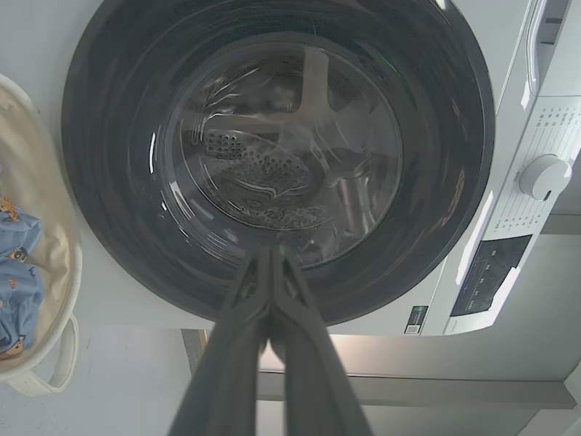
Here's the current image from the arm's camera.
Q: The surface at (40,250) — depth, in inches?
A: about 17.8 in
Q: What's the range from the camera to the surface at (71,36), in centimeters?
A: about 34.7 cm
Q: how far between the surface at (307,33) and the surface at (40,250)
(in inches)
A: about 16.6 in
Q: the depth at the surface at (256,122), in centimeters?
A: about 44.4 cm
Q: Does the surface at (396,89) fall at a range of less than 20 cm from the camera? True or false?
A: false
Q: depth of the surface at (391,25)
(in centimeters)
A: about 33.6 cm
